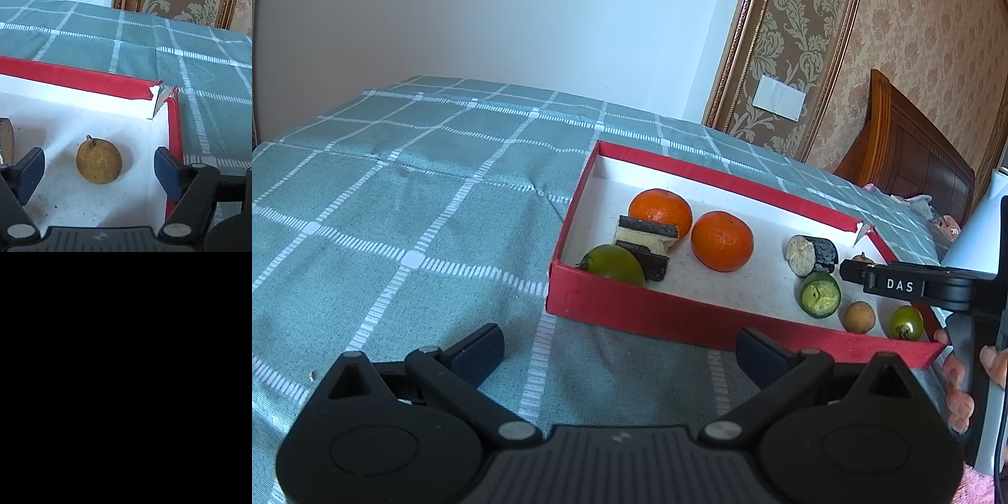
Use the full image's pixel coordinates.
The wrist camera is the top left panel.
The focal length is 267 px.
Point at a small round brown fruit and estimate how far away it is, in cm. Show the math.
Pixel: (99, 160)
Edge pixels: (76, 155), (121, 167)
Span in pixels = sqrt((121 - 76)^2 + (167 - 155)^2) = 47 px
Real span: about 3.0 cm
Depth = focal length * real span / span in pixels = 267 * 3.0 / 47 = 17.0 cm
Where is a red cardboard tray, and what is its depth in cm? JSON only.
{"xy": [39, 71], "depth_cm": 22.7}
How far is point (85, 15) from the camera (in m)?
0.46
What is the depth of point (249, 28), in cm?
89.1
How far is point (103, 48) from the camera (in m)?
0.35
